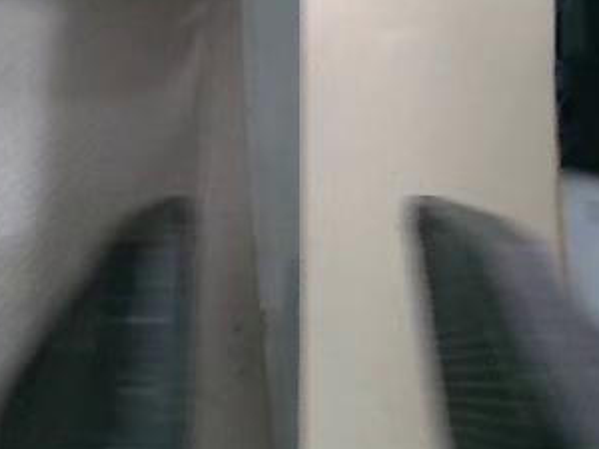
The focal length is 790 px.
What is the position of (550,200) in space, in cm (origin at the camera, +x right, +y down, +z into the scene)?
(4.8, -0.5, 15.6)

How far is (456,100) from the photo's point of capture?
0.15 metres

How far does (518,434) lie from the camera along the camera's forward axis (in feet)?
0.22

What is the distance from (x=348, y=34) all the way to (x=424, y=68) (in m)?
0.02

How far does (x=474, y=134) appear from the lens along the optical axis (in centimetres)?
15.0

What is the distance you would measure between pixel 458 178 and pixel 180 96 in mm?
57

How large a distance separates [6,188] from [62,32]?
0.03 m

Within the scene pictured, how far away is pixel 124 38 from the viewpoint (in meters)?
0.12

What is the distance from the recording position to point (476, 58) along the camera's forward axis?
15.4 cm

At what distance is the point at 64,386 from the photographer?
0.219ft

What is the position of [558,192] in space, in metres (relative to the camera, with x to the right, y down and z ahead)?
(0.050, -0.006, 0.157)

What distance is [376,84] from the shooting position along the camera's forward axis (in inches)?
5.56

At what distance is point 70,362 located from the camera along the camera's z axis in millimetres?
69

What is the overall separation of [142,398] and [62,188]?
48 millimetres

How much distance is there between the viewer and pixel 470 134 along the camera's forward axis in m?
0.15

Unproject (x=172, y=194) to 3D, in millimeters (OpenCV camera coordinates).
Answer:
(-18, -4, 111)
